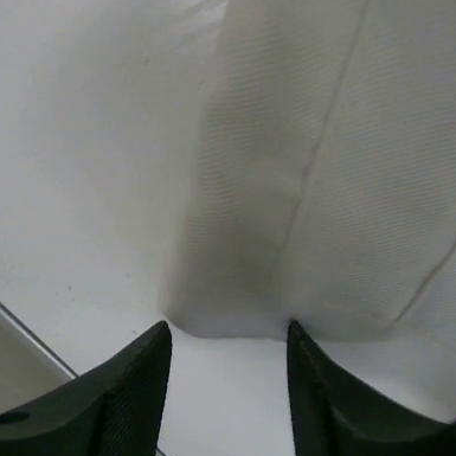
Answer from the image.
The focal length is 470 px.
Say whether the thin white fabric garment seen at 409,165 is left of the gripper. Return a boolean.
False
